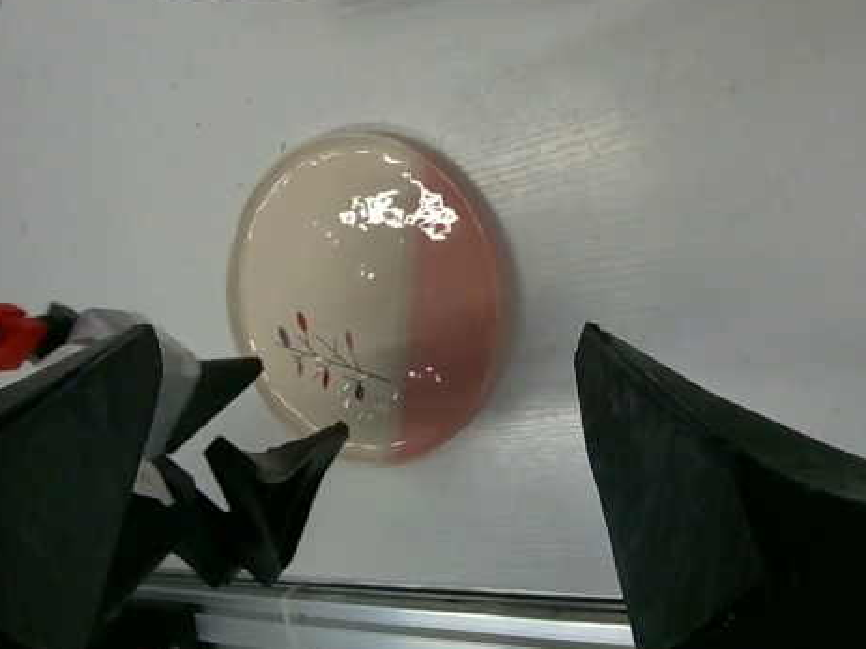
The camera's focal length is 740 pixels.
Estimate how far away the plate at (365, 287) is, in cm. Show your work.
Real size ≈ 21.2 cm
Edges: (367, 131), (367, 461)
Size in pixels = 461 − 131 = 330 px
Depth = focal length × real size ÷ size in pixels = 740 × 21.2 ÷ 330 = 47.5 cm
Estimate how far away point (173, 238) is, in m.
0.56
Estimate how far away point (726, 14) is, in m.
0.35
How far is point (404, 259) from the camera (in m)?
0.45
